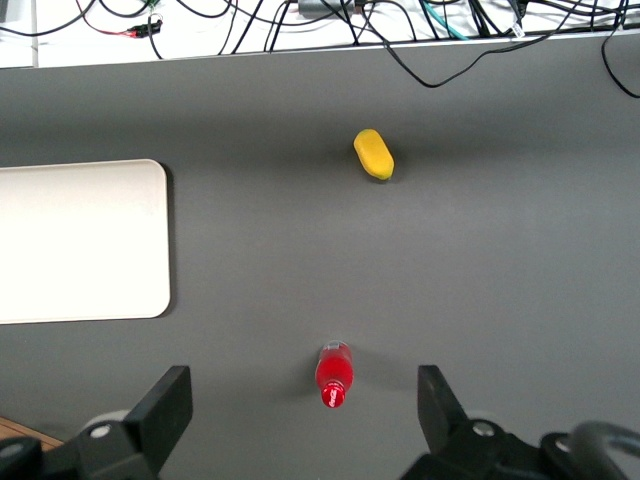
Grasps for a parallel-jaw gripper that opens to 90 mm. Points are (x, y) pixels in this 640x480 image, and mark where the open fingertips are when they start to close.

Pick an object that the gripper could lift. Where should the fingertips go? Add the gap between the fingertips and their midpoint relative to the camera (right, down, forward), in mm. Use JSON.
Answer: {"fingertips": [[353, 170], [388, 140]], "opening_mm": 75, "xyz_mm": [76, -139, 630]}

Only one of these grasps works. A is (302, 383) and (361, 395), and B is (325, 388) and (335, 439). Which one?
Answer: A

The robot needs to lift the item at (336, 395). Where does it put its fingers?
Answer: [[314, 381], [349, 397]]

